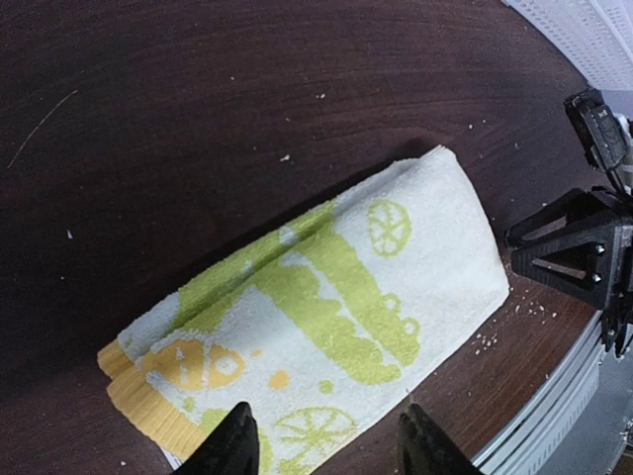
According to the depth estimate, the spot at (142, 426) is 12 cm from the camera.
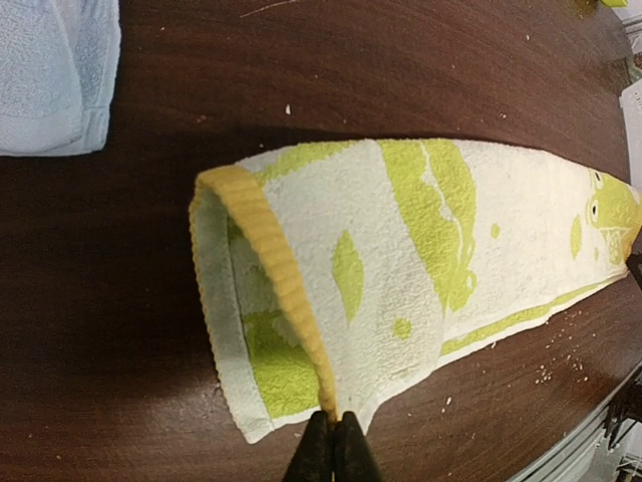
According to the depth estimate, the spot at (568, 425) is 28 cm from the camera.
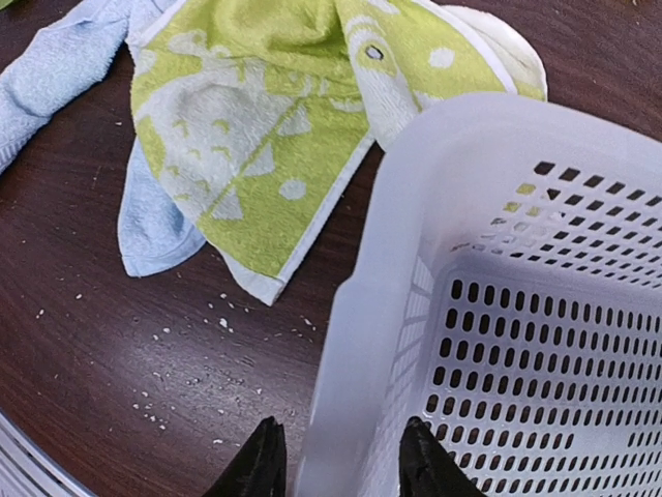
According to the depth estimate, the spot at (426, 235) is 11 cm from the camera.
